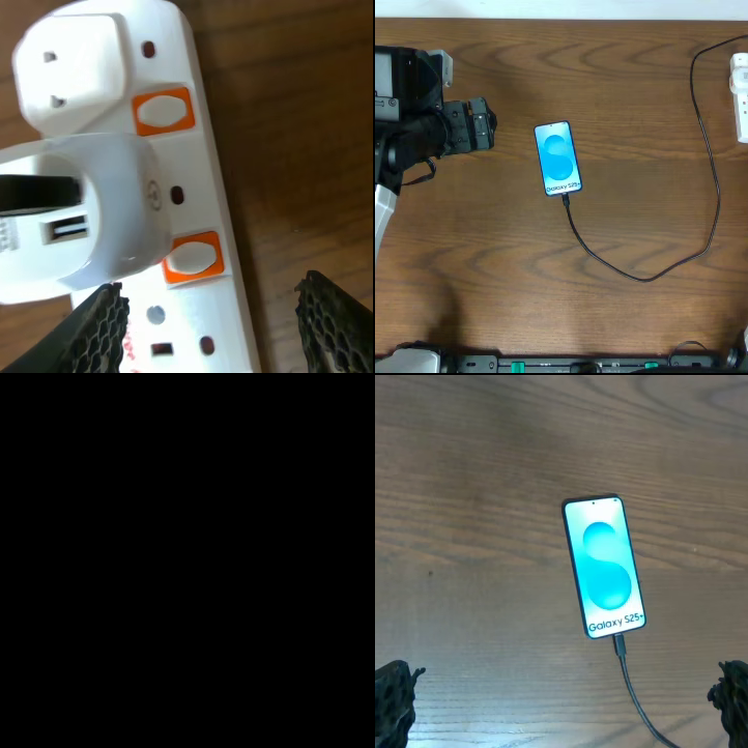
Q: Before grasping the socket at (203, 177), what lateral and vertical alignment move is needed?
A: 0.1 cm right, 2.2 cm up
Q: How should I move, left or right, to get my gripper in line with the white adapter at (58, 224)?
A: left
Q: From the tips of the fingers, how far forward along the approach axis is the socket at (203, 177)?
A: around 4.1 cm
